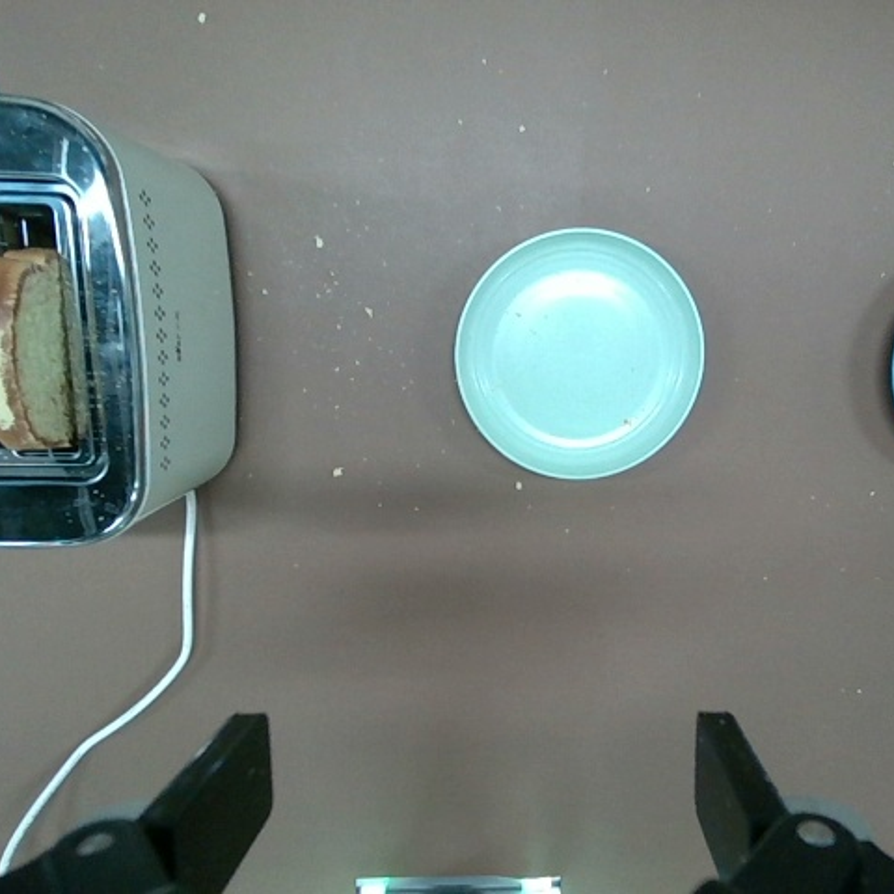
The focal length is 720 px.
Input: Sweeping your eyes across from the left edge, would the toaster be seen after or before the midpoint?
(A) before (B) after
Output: (A) before
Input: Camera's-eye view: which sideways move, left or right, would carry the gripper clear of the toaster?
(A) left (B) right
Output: (B) right
